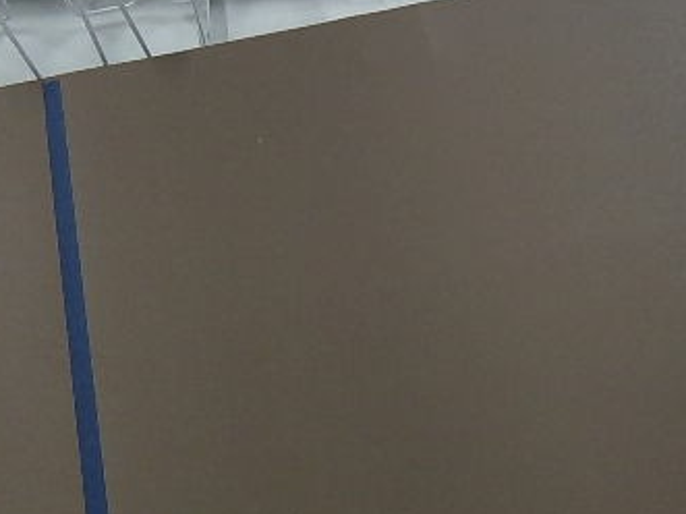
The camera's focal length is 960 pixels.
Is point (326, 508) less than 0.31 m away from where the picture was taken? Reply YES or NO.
NO.
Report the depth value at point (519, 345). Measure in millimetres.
Looks like 468 mm.
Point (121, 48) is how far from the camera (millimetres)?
The depth is 655 mm.
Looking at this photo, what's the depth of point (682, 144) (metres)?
Roughly 0.506 m from the viewpoint.
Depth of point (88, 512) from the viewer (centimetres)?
About 44.7 cm from the camera.
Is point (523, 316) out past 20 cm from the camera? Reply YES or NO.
YES.
